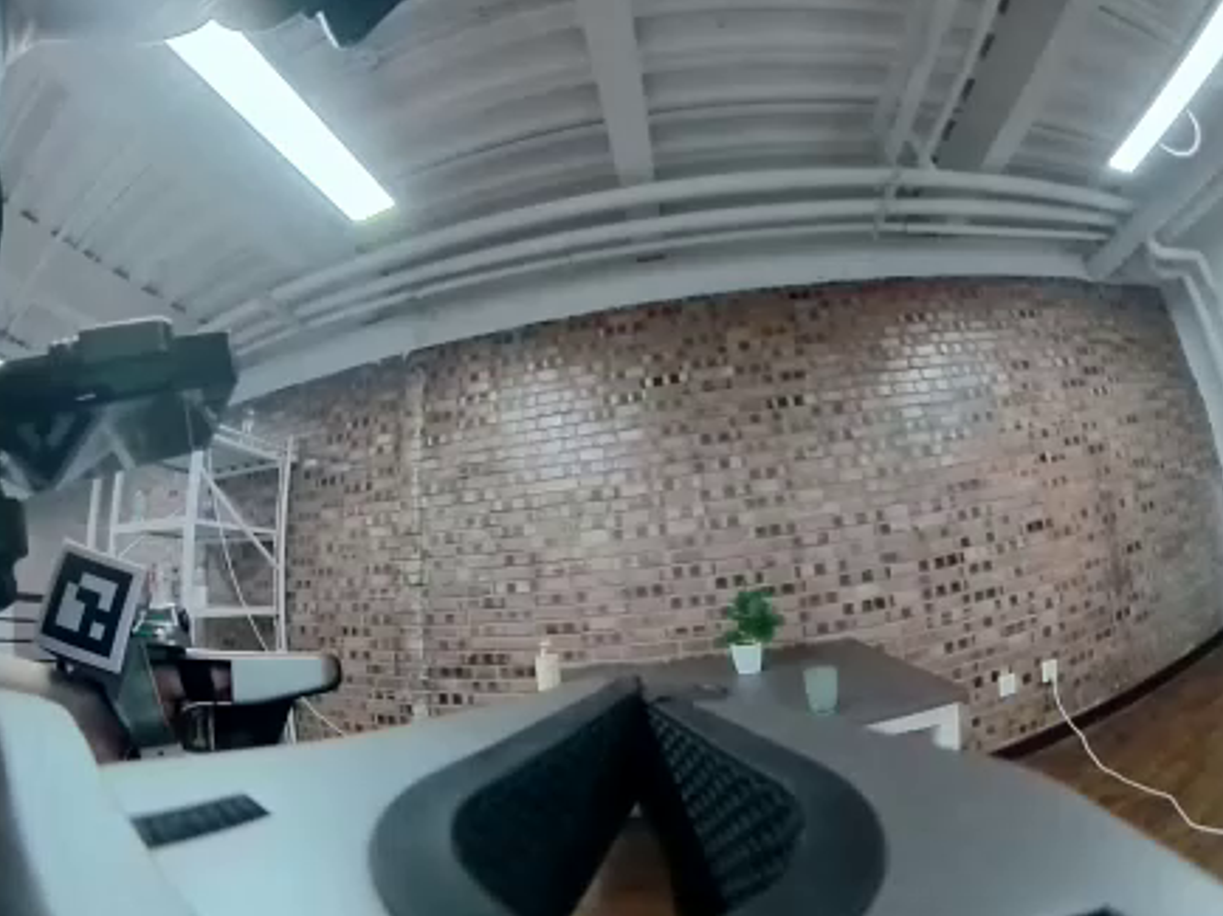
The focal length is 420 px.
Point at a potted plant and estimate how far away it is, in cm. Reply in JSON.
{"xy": [753, 615], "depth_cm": 130.4}
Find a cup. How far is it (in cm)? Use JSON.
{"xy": [821, 677], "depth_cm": 89.9}
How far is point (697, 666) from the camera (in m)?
1.478
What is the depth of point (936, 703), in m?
0.772
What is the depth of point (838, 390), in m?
1.771
